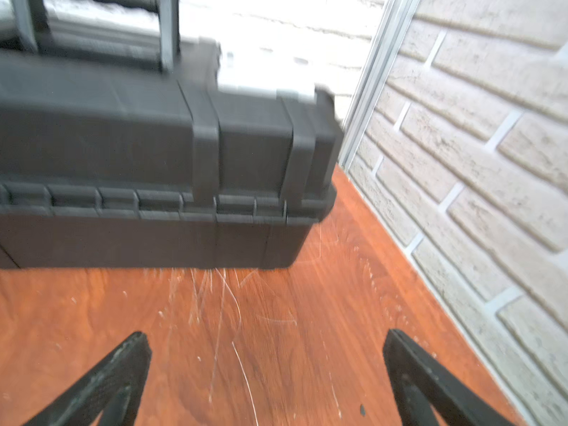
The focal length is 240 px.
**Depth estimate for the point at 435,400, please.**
About 72 mm from the camera.

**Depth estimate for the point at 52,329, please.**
About 188 mm from the camera.

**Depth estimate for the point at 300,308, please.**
About 257 mm from the camera.

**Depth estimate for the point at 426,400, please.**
About 76 mm from the camera.

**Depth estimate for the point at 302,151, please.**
About 174 mm from the camera.

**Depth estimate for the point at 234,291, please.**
About 250 mm from the camera.

